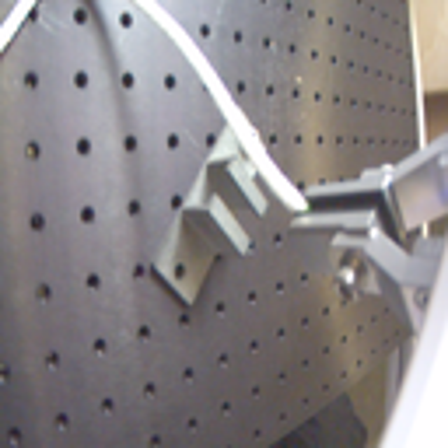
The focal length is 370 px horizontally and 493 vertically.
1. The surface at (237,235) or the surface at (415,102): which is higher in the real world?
the surface at (237,235)
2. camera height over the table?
roughly 176 mm
